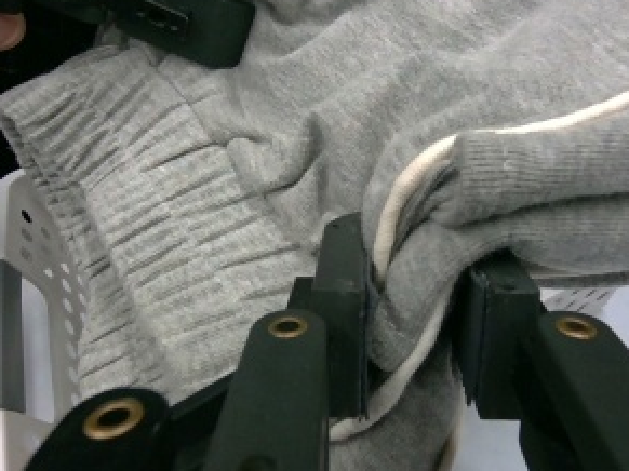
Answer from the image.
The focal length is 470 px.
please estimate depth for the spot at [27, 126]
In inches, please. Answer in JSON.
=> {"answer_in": 6.2}
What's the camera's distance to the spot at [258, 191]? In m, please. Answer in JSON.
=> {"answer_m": 0.122}
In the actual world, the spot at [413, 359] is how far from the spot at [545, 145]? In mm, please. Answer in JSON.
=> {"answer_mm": 43}
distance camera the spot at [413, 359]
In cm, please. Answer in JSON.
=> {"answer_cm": 8.3}
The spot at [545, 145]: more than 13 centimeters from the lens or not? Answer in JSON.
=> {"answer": false}
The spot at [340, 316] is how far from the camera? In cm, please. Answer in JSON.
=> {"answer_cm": 7.4}
